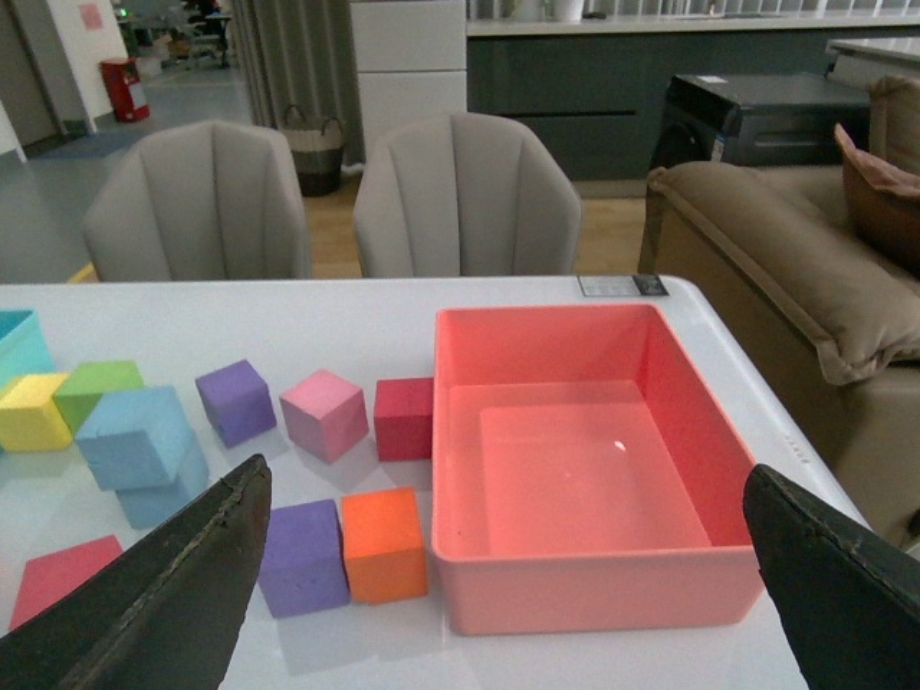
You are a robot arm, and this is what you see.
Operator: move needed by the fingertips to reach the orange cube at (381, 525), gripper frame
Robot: left 7 centimeters / down 27 centimeters / forward 24 centimeters
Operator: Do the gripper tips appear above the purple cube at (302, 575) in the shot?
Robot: yes
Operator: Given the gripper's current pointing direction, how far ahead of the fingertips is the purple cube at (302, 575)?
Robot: 20 centimeters
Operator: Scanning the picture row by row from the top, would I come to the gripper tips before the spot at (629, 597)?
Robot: yes
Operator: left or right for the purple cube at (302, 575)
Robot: left
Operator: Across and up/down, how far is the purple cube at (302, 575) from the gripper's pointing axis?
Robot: left 12 centimeters / down 28 centimeters
